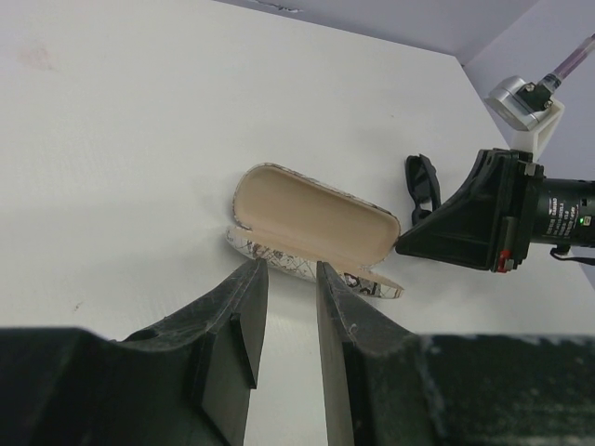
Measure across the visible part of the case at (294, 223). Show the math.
True span ~ 14.8 cm
Opposite edges: (233, 198), (381, 260)
Span in the image = sqrt((381 - 233)**2 + (260 - 198)**2) = 160 px
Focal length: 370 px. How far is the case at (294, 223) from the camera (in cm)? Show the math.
Depth = focal length * true span / span in the image = 370 * 14.8 / 160 = 34.2 cm
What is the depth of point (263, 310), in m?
0.141
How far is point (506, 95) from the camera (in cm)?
28.9
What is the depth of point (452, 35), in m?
0.674
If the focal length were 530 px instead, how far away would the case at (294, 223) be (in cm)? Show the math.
Depth = focal length * true span / span in the image = 530 * 14.8 / 160 = 49.0 cm
